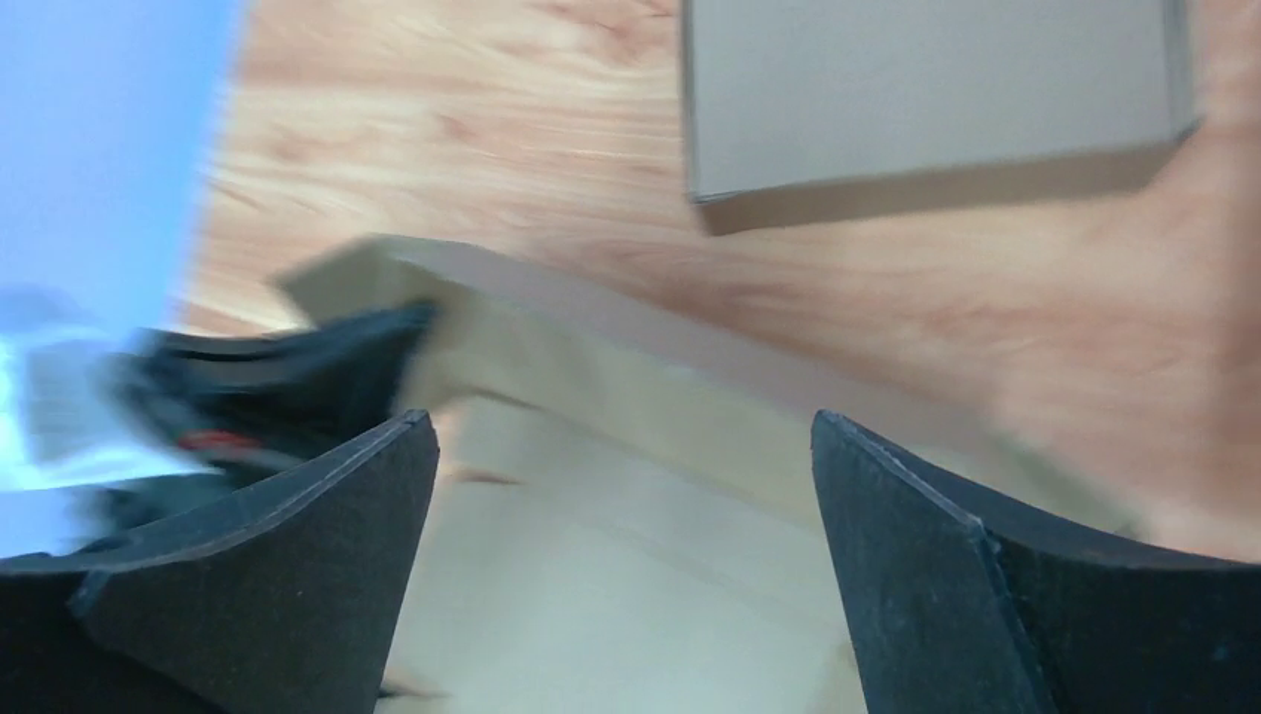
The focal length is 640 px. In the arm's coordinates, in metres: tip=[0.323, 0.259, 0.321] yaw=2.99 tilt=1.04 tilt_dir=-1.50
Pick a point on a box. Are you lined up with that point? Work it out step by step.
Box: at (895, 104)
Spot straight below the gripper: (780, 432)
Offset right in the image ≈ 0.081 m
Offset up in the image ≈ 0.185 m
Image right, in the arm's axes = (cos(yaw), sin(yaw)) = (cos(2.99), sin(2.99)) = (-0.989, 0.151)
Image up, in the arm's axes = (-sin(yaw), cos(yaw)) = (-0.151, -0.989)
Move = offset right × image right + offset up × image up = 0.081 × (-0.989, 0.151) + 0.185 × (-0.151, -0.989) = (-0.108, -0.171) m
Target = tip + move = (0.323, 0.259) + (-0.108, -0.171) = (0.215, 0.088) m
Length of the move = √((-0.108)² + (-0.171)²) = 0.202 m
Lined up (within 0.02 m)? 0.202 ≥ 0.02, so no
